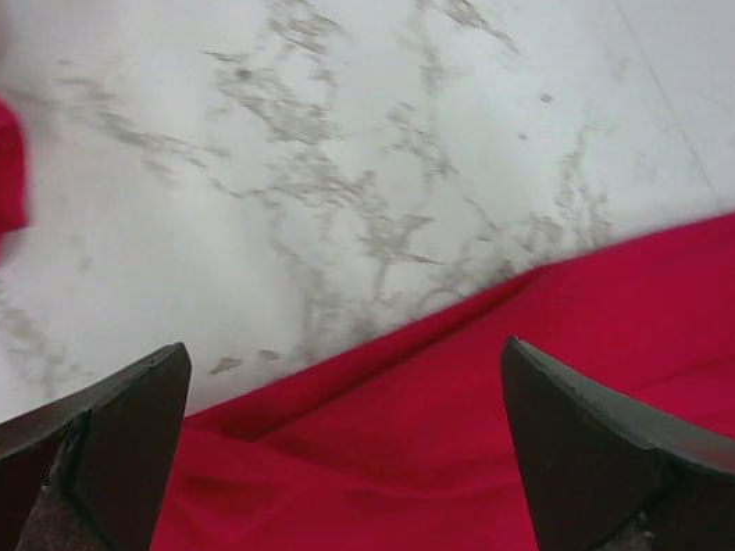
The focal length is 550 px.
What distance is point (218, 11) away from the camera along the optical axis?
0.270m

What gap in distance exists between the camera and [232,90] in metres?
0.263

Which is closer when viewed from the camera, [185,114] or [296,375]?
[296,375]

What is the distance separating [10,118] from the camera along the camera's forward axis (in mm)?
240

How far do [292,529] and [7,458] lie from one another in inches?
7.02

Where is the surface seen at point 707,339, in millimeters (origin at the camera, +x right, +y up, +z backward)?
(148, -28, -240)

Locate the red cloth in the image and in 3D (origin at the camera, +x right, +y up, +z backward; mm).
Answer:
(452, 440), at (37, -72, -235)

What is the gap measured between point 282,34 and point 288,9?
14 mm

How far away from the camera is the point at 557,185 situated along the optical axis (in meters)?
0.257

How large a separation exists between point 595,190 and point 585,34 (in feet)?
0.260

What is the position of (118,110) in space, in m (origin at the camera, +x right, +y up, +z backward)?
(-0.121, 0.080, -0.261)

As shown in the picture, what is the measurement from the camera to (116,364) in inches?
9.50

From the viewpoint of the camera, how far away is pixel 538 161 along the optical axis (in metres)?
0.259

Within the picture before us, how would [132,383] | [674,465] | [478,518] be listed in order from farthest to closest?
1. [478,518]
2. [132,383]
3. [674,465]

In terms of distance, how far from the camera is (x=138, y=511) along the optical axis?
0.111 m

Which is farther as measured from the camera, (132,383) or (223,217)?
(223,217)

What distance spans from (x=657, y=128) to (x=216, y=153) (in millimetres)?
210

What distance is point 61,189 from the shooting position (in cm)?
25.4
